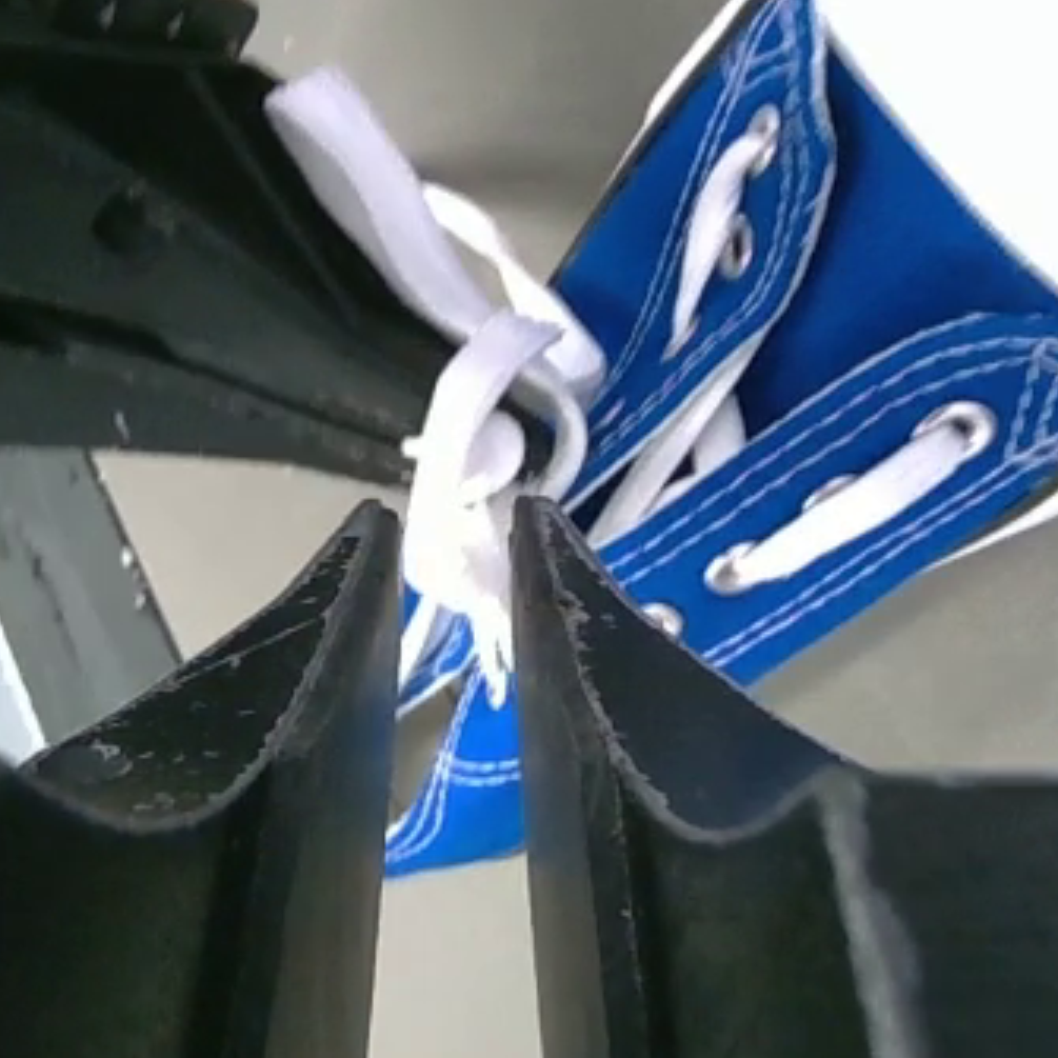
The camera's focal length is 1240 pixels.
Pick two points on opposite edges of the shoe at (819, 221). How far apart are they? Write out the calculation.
True size ≈ 8.6 cm
Endpoints: (692, 51), (1044, 521)
Size in pixels = √((1044 − 692)² + (521 − 51)²) = 587 px
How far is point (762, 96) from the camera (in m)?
0.18
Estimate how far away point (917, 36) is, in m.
0.15
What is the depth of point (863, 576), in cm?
17.1
